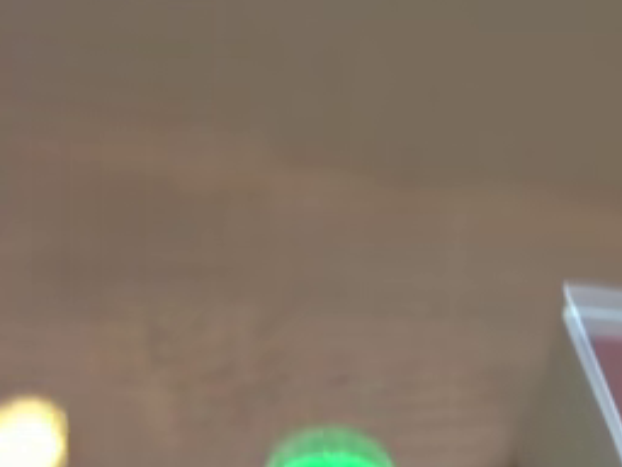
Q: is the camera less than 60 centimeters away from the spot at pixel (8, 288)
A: Yes.
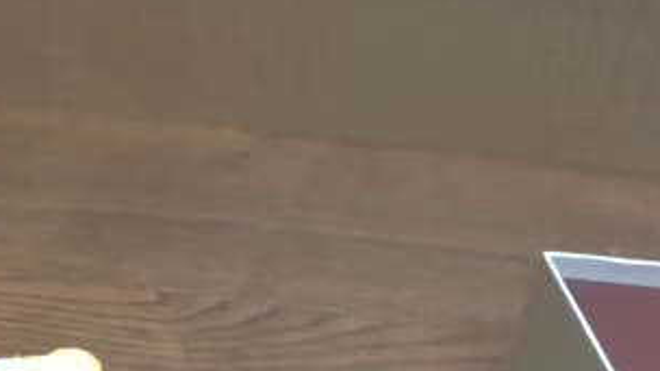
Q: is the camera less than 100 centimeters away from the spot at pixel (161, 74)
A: Yes.
